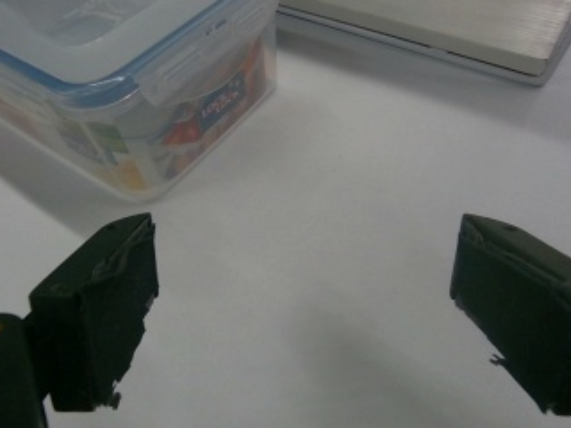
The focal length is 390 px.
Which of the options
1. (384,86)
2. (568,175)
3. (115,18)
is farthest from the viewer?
(115,18)

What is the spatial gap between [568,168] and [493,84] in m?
0.07

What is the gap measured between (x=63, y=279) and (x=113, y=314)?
11mm

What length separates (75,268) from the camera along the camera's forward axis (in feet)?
0.23

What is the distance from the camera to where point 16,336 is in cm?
5.9

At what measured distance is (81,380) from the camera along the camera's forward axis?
0.210ft

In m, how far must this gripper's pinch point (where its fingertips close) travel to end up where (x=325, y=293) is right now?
0.05

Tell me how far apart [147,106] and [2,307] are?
101 mm

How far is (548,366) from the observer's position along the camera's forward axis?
6.9 cm

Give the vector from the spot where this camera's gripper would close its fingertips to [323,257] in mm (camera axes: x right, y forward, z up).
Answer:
(11, 48, -11)

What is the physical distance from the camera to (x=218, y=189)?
18.3 centimetres

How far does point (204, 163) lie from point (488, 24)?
18.6 centimetres

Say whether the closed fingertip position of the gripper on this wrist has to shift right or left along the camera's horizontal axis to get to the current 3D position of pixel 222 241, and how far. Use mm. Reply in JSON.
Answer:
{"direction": "left", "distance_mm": 32}

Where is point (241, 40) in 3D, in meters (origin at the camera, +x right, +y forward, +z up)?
(-0.019, 0.166, 0.075)

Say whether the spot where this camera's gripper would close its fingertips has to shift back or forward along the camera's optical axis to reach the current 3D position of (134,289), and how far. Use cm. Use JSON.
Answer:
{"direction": "back", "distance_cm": 3.3}

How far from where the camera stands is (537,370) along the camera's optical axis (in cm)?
7.2

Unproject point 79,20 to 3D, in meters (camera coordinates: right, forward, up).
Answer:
(-0.156, 0.286, 0.147)

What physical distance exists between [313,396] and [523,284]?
0.269 ft

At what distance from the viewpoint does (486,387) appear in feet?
0.43

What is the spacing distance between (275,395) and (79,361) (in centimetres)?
8.3

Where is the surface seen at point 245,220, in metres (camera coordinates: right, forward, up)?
(-0.018, 0.172, -0.003)

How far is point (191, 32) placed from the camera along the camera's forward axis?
0.467 ft

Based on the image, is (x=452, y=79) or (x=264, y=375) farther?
(x=452, y=79)

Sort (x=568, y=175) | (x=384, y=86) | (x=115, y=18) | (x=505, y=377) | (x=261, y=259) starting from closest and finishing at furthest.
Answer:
(x=505, y=377), (x=261, y=259), (x=568, y=175), (x=384, y=86), (x=115, y=18)

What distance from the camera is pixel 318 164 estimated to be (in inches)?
7.46

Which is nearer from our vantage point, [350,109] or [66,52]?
[66,52]
